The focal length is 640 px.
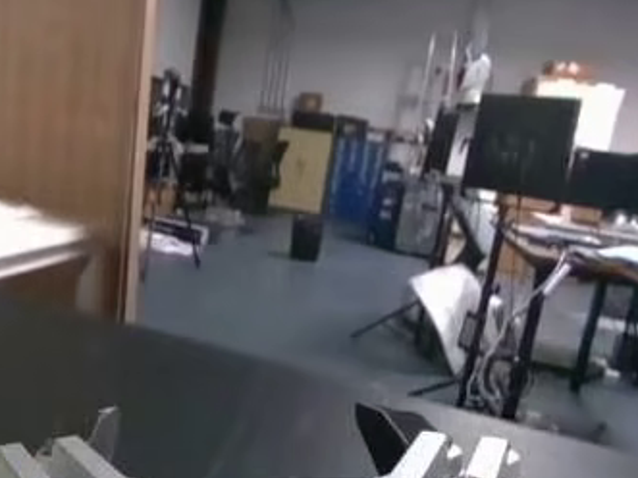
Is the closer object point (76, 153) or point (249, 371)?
point (249, 371)

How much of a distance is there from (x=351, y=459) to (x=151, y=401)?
16.9cm

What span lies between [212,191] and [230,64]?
208.9cm

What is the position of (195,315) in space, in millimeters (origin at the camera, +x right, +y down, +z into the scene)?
(-683, 418, 3424)

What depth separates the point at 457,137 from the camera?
306.6 cm

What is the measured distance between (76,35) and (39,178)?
367 millimetres

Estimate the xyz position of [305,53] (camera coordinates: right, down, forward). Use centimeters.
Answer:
(-20.0, -224.6, 789.0)

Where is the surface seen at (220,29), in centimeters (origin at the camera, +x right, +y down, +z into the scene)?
(-124.3, -259.0, 790.9)

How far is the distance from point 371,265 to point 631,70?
3.883 m

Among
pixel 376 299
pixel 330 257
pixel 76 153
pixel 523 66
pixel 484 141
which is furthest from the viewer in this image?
pixel 523 66

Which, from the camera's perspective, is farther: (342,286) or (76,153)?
(342,286)

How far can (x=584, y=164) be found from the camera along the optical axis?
13.077 feet

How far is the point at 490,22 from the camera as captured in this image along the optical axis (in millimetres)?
7662

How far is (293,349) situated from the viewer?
3143mm

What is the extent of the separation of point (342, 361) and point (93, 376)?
8.638 feet

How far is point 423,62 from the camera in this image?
7809 mm

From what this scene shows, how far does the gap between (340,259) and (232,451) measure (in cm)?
527.7

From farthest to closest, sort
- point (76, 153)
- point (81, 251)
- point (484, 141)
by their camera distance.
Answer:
point (484, 141)
point (76, 153)
point (81, 251)

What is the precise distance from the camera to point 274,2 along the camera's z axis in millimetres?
7830

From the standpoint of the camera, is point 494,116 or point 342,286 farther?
point 342,286

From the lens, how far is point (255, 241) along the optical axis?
5.828 metres

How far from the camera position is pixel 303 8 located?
781.9cm

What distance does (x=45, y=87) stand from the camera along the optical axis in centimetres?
150.9
